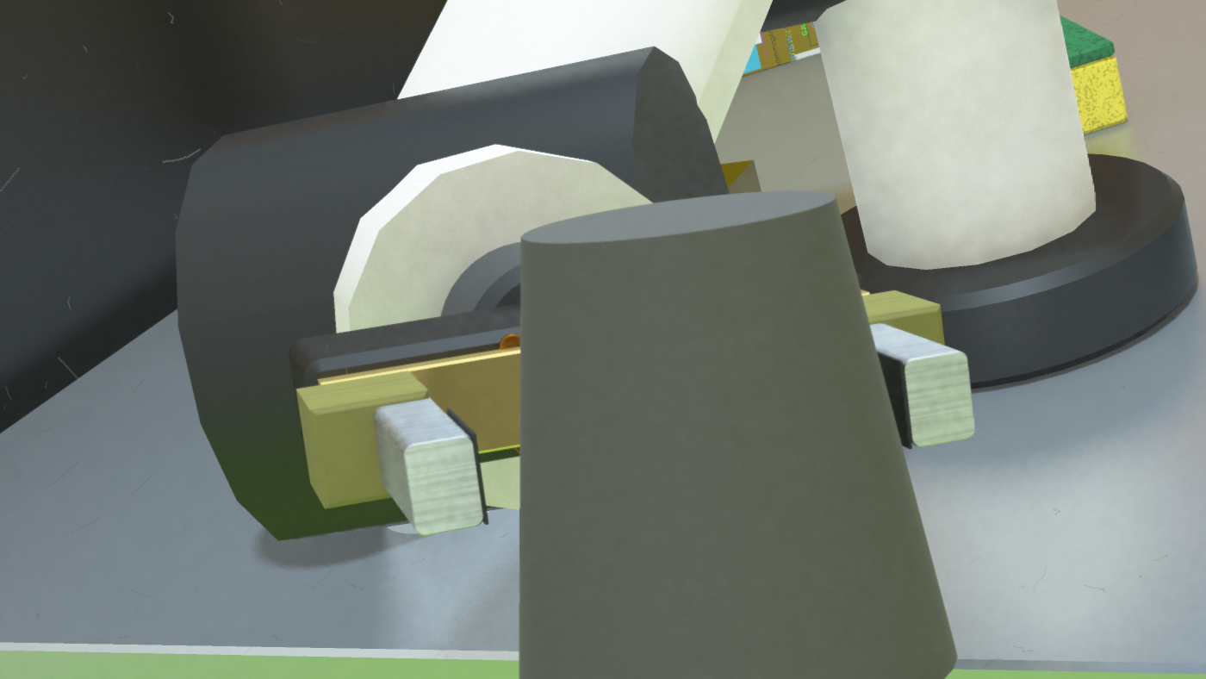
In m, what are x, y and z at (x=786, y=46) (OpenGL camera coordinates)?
(0.096, 0.153, -1.295)

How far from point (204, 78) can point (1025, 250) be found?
0.53 metres

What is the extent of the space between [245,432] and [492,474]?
0.07 m

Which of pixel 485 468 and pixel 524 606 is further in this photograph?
pixel 485 468

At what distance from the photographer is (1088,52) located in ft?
3.45

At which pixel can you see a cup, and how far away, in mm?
(713, 454), 380 mm

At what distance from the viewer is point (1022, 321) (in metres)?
0.83

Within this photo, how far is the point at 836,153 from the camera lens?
1130 millimetres

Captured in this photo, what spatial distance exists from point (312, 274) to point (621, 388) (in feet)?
0.73

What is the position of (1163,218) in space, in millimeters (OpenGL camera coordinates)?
(193, 42, -850)

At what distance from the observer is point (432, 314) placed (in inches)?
22.16

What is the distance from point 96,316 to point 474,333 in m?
0.71

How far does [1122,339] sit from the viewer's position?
83.7 cm

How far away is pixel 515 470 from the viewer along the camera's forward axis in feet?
1.88

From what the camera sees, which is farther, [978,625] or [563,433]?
[978,625]

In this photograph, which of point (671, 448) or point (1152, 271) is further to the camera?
point (1152, 271)

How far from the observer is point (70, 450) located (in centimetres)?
102.4

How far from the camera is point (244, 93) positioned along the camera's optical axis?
126.7 cm
